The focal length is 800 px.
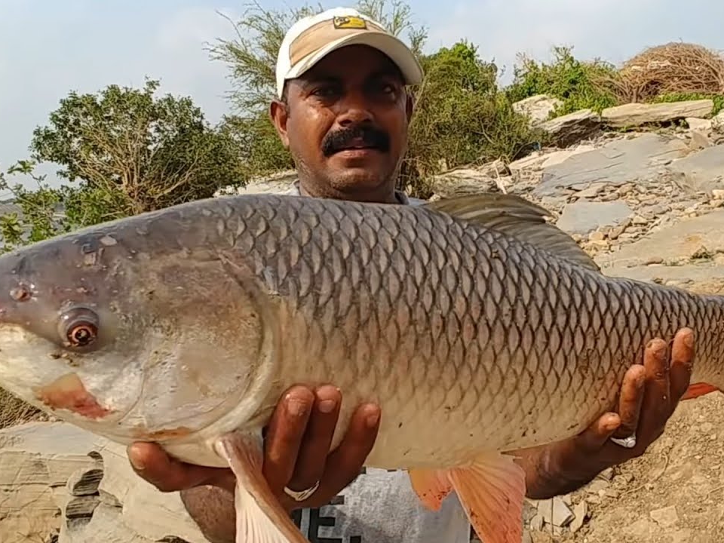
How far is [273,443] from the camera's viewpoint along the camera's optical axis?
131cm

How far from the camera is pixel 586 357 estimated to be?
1.53 meters

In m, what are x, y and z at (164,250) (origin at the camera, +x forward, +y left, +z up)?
(1.25, 0.31, 0.03)

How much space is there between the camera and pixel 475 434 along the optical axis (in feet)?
4.71

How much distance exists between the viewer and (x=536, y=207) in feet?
5.43

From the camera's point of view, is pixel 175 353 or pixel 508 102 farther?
pixel 508 102

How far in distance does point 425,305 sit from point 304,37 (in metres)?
1.34

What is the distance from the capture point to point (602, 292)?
1559mm

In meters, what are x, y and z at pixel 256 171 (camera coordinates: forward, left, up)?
(12.50, 1.65, 1.56)

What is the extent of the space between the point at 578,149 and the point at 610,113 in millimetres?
1886

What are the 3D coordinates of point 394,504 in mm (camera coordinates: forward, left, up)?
(2051, -85, -601)

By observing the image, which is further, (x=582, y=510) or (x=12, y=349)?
(x=582, y=510)

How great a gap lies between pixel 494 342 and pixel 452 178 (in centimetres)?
1135

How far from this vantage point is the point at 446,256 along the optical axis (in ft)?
4.65

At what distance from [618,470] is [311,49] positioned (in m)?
2.44

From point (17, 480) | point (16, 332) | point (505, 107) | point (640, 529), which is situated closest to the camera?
point (16, 332)

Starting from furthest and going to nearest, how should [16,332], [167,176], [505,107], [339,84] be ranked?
[505,107] > [167,176] > [339,84] > [16,332]

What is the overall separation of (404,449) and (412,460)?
42 millimetres

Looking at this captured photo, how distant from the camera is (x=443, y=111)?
1337 cm

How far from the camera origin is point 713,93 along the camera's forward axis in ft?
49.7

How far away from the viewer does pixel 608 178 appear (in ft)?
32.9

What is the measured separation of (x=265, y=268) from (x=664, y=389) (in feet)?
2.99
